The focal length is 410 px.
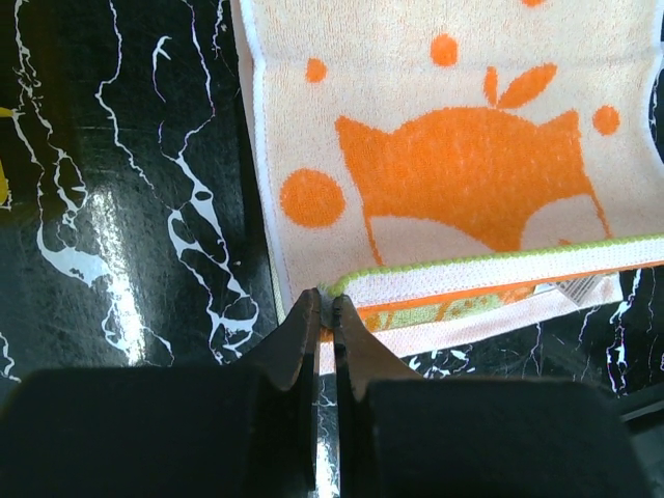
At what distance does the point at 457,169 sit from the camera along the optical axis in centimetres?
21.8

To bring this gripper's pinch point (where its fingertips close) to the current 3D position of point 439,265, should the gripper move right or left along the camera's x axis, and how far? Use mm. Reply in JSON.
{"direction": "right", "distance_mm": 42}

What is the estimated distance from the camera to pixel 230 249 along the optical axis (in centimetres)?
20.4

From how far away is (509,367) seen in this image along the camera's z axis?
0.279 metres

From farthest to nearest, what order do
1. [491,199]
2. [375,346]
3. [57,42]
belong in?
[491,199], [57,42], [375,346]

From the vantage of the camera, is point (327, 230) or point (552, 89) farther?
point (552, 89)

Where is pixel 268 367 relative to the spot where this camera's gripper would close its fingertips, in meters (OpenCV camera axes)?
(-0.011, 0.004, -0.069)

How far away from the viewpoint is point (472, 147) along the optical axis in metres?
0.221

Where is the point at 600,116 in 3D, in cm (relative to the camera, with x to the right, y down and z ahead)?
(16.2, -8.3, 24.2)

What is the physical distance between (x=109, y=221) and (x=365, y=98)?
135 mm

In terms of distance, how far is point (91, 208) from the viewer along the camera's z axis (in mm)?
181

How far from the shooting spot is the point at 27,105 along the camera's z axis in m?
0.166

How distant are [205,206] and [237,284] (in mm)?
43

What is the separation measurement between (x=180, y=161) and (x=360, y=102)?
0.300ft

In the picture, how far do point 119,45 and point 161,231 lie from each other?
8.3 centimetres

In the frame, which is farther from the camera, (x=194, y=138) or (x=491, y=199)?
(x=491, y=199)

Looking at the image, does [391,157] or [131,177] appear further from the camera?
[391,157]

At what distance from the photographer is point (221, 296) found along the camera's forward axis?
0.681 ft

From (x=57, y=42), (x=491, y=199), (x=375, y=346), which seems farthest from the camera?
(x=491, y=199)

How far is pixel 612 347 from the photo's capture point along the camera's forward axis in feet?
1.009

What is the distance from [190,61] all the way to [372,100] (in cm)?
8.7

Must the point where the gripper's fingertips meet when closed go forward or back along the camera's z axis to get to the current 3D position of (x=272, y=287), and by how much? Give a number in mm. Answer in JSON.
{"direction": "forward", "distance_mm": 66}

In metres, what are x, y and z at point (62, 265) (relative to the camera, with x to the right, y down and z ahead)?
(-0.123, 0.006, 0.182)

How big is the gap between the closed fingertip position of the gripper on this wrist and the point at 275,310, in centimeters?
7.6

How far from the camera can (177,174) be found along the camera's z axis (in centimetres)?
19.0

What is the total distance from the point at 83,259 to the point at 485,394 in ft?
0.650

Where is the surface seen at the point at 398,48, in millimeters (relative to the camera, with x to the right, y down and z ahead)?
(33, -102, 201)
